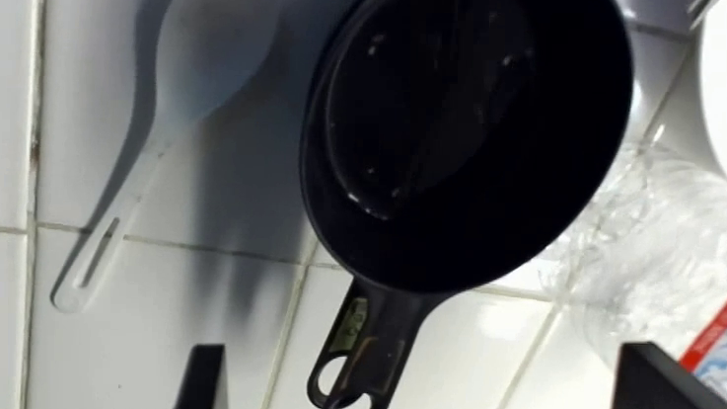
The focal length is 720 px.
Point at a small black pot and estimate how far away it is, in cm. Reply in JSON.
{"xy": [474, 79], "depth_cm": 24.3}
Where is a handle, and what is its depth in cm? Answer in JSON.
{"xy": [383, 314], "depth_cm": 23.2}
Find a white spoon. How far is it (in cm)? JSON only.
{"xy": [220, 18], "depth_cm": 22.3}
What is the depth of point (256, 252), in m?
0.282
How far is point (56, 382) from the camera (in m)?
0.307
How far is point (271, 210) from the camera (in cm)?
27.2
